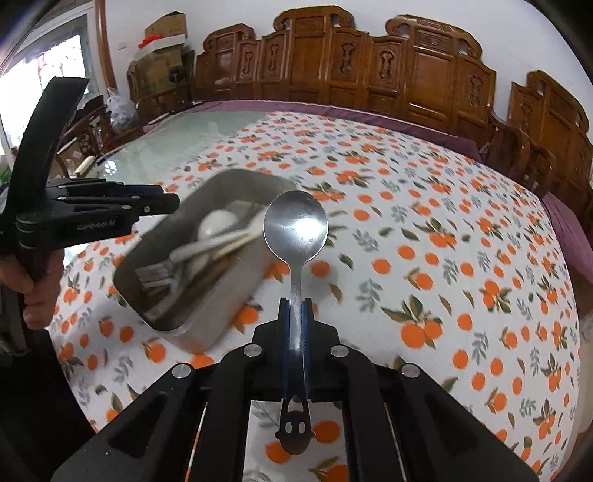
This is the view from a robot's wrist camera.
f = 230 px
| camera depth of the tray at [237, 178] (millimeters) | 290 |
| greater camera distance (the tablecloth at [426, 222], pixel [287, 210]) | tablecloth at [426, 222] |
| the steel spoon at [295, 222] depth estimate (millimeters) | 152 |
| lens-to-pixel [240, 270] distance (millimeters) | 187 |
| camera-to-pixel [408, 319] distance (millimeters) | 193 |
